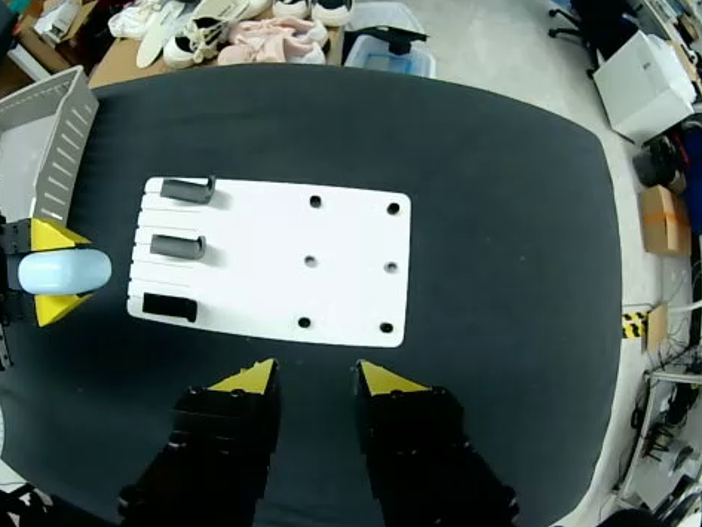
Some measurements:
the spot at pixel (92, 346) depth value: 27.3 centimetres
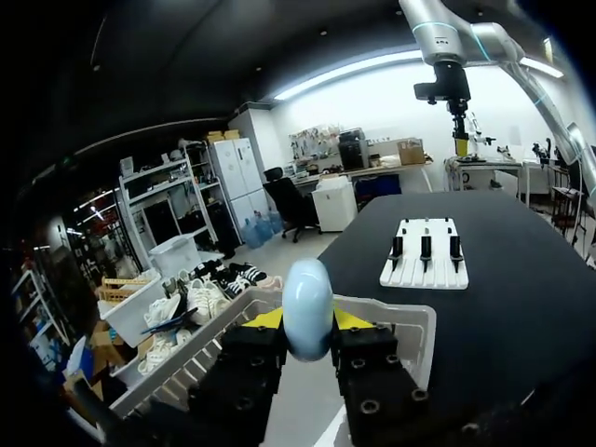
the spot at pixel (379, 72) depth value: 231.0 centimetres
